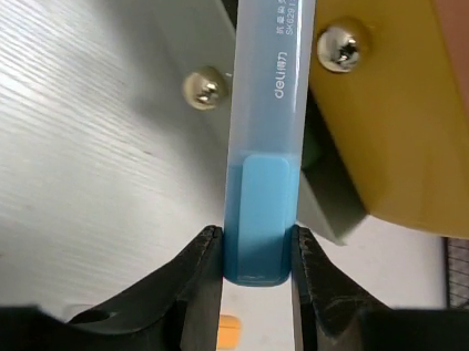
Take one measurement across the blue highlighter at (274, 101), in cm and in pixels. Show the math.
Actual span ≈ 2.3 cm
Edges: (232, 98), (306, 104)
Span in the image = √((306 − 232)² + (104 − 98)²) = 74 px
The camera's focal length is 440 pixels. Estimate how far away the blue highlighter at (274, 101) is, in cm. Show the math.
Distance = focal length × actual span / span in the image = 440 × 2.3 / 74 = 13.7 cm
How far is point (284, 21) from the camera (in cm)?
12.7
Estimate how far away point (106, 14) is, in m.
0.25
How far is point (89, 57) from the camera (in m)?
0.25
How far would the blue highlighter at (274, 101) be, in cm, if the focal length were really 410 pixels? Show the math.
Distance = focal length × actual span / span in the image = 410 × 2.3 / 74 = 12.7 cm
